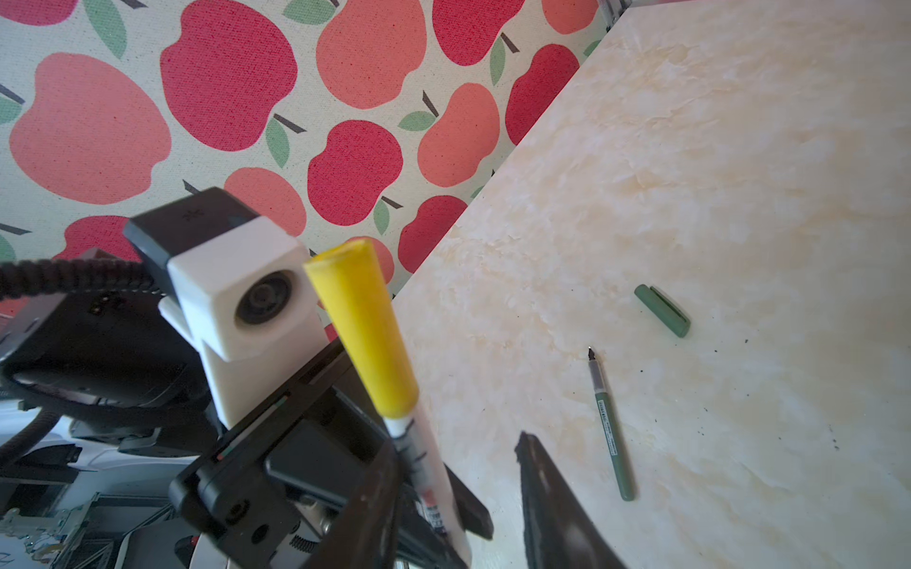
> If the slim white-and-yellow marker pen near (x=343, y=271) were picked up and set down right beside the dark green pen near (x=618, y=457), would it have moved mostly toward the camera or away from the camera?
away from the camera
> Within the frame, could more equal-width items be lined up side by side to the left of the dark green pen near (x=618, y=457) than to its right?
yes
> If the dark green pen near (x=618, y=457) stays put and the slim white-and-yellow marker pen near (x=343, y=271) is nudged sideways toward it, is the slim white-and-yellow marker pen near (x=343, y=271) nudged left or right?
right
